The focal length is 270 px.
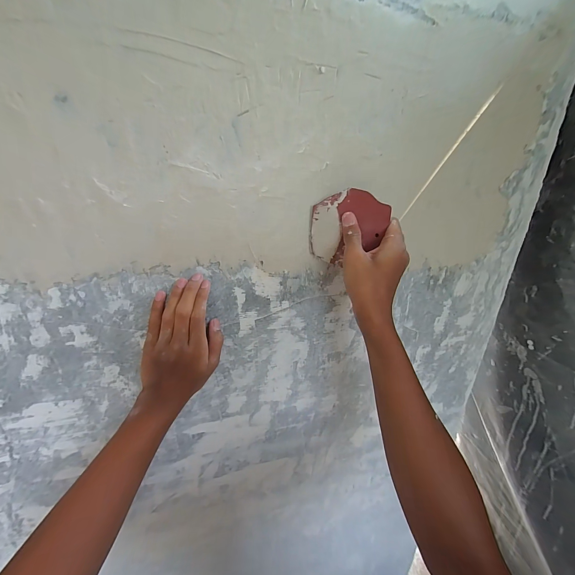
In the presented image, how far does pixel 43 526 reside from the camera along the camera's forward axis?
239mm

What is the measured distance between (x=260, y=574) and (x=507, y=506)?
2.121ft

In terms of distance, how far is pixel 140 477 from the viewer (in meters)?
0.293

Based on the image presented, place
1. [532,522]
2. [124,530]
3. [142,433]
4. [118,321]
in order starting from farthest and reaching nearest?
1. [532,522]
2. [124,530]
3. [118,321]
4. [142,433]

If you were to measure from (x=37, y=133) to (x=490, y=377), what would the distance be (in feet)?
2.958

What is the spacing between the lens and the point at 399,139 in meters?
0.352

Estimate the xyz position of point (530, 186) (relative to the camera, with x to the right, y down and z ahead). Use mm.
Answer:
(393, -164, 434)

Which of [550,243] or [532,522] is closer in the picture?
[550,243]

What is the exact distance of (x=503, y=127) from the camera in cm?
38.6

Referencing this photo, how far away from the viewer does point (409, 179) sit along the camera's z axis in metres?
0.374

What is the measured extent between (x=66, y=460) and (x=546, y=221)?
848mm

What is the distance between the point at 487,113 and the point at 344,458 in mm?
624

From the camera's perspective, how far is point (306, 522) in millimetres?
567

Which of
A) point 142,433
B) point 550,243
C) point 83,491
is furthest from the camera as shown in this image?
point 550,243

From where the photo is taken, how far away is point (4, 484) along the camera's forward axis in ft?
1.139

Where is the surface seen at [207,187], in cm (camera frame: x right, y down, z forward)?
(-9.2, -11.5, 30.7)

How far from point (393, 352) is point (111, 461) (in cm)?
31.1

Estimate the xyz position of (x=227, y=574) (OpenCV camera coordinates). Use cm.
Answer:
(-12.5, 60.1, 56.1)

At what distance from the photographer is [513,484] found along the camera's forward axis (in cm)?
66.3

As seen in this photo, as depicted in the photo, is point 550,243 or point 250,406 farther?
point 550,243

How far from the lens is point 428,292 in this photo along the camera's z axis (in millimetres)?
453

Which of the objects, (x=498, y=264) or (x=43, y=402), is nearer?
(x=43, y=402)

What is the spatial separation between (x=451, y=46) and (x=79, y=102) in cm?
42.0
